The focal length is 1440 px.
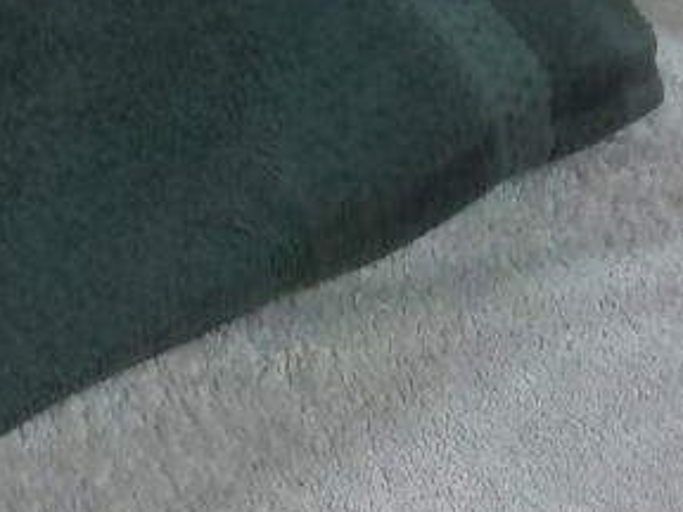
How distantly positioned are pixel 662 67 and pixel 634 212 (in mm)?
57

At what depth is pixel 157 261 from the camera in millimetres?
354

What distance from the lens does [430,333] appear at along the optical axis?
0.387 m

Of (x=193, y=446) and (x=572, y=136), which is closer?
(x=193, y=446)

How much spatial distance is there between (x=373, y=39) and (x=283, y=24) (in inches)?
1.08

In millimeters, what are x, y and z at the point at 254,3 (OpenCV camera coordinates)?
(-24, -69, 398)

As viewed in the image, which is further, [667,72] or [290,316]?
[667,72]

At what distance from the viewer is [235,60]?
1.270ft

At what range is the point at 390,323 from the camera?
1.253 ft

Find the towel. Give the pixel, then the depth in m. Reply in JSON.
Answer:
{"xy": [67, 152], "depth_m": 0.355}

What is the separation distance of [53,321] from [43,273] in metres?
0.012

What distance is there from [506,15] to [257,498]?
172 mm

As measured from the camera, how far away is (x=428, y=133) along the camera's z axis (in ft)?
1.325

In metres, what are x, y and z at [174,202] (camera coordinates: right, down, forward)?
(-0.042, -0.013, 0.362)

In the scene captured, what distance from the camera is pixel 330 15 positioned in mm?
408

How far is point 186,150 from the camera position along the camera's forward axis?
1.211 feet

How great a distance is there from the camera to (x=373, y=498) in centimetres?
36.0
